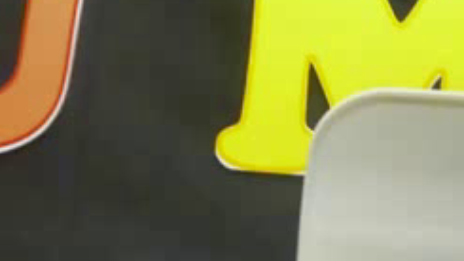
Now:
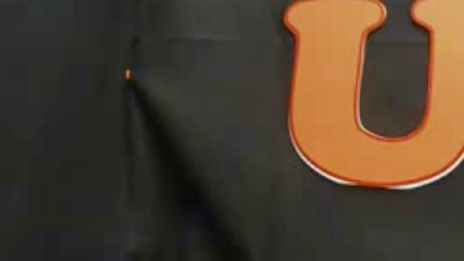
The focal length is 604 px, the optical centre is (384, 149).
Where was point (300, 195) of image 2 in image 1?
out of view
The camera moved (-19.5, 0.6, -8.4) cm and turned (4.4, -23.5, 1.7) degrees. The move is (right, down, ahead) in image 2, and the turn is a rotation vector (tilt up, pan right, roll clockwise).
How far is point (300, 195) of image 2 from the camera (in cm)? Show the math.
In image 1: out of view, so can't triangulate
Estimated depth ≈ 81.3 cm
